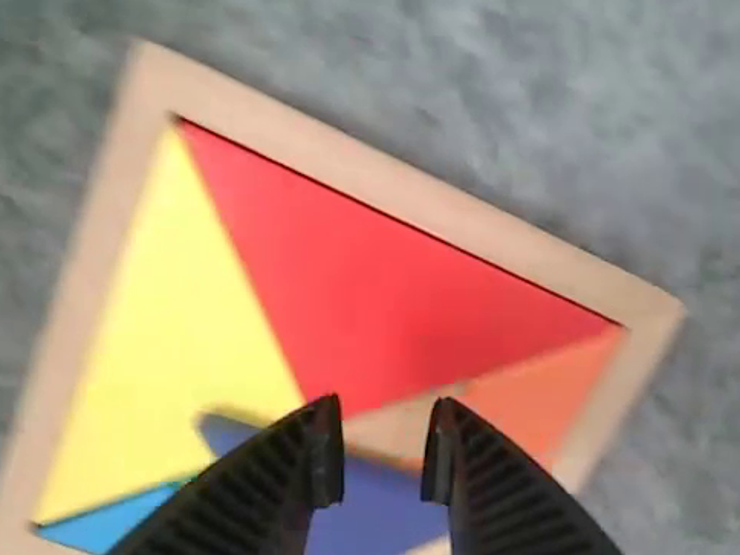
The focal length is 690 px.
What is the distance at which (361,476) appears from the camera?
162 millimetres

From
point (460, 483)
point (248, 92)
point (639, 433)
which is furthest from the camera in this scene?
point (639, 433)

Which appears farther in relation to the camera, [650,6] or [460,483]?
[650,6]

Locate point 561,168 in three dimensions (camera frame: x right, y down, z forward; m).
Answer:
(0.041, -0.023, 0.149)

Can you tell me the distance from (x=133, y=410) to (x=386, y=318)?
2.38 inches

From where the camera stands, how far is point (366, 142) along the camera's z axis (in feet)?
0.480

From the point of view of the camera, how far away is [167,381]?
15.4 cm

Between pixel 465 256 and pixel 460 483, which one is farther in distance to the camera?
pixel 465 256

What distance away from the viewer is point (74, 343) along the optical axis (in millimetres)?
151

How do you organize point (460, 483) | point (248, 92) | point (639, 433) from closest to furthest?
point (460, 483) < point (248, 92) < point (639, 433)

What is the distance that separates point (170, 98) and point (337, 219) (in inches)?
1.57

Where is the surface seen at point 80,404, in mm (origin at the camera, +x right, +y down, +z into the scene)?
(-64, 28, 155)

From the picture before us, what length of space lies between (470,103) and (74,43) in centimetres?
8.0

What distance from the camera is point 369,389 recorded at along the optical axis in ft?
0.512

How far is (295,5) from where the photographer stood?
13.9 cm

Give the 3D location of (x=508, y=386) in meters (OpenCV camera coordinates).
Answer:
(0.031, 0.025, 0.157)

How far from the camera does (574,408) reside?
0.159 meters

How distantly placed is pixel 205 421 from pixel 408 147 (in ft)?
0.248

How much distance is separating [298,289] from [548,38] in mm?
72

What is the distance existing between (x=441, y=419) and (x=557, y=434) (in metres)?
0.053

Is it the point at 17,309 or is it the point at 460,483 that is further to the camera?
the point at 17,309

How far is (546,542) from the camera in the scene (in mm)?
91

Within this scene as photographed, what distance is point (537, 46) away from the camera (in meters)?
0.142
